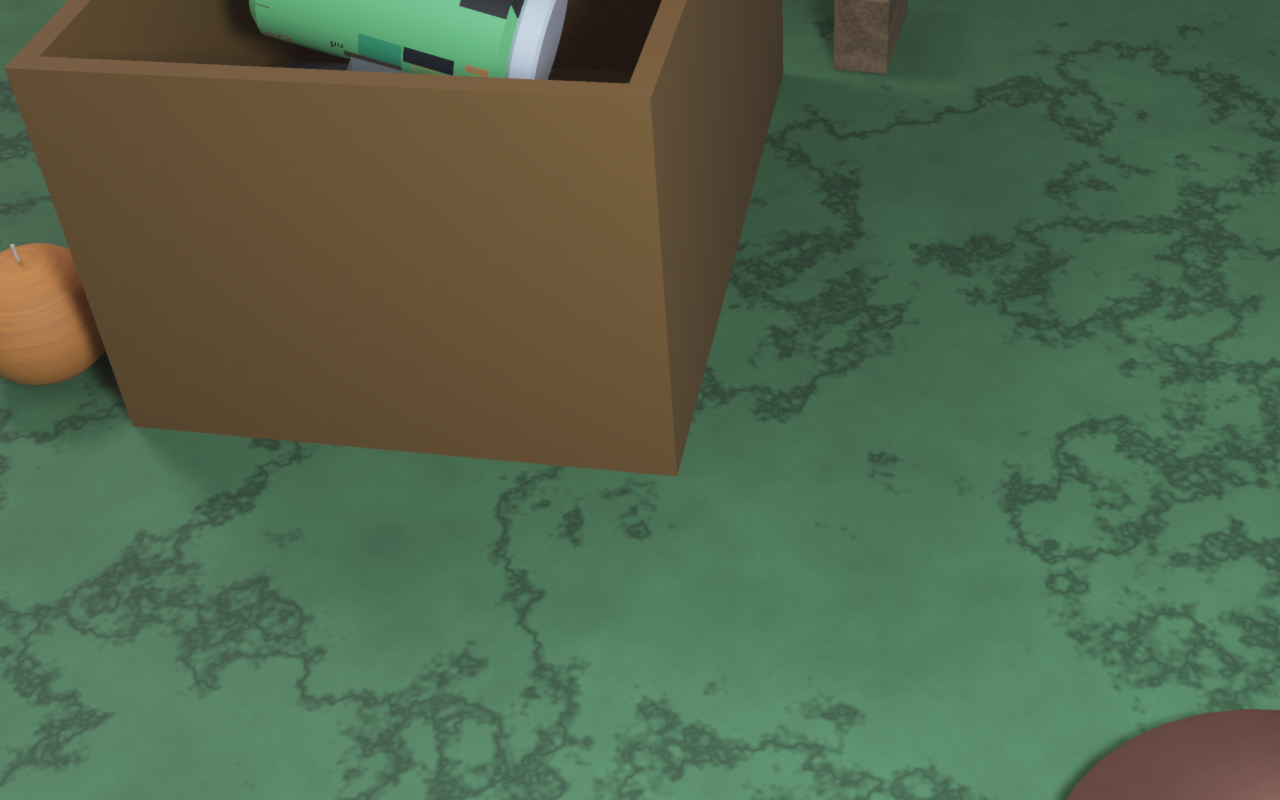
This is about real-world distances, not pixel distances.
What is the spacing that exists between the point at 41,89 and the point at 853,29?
21.76 inches

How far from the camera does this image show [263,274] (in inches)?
31.83

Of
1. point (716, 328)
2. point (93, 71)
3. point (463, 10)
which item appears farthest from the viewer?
point (716, 328)

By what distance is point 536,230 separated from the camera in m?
0.757

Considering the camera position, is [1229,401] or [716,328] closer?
[1229,401]

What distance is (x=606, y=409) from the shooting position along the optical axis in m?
0.822

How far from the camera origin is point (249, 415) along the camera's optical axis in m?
0.877

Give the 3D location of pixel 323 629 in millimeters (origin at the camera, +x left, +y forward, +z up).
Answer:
(149, 781, -108)

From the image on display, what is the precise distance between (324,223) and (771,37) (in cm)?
39.3

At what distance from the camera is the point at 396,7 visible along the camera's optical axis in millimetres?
841

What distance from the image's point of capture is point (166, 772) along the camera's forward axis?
725mm

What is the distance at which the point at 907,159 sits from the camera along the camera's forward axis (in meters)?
1.046

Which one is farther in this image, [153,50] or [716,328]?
[716,328]

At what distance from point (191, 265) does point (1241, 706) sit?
1.727 ft

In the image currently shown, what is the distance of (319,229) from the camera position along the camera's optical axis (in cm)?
78.3

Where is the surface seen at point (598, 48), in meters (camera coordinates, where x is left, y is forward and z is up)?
(0.028, 1.138, 0.241)

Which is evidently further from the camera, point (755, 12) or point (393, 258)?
point (755, 12)

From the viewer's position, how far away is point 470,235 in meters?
0.767

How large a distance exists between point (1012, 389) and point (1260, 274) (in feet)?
0.578

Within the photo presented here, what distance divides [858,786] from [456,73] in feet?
1.349

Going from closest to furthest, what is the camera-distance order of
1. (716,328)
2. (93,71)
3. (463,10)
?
(93,71) < (463,10) < (716,328)

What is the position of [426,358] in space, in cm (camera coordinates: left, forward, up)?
(10.6, 82.4, 2.1)

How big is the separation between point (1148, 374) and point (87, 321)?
56.9 centimetres
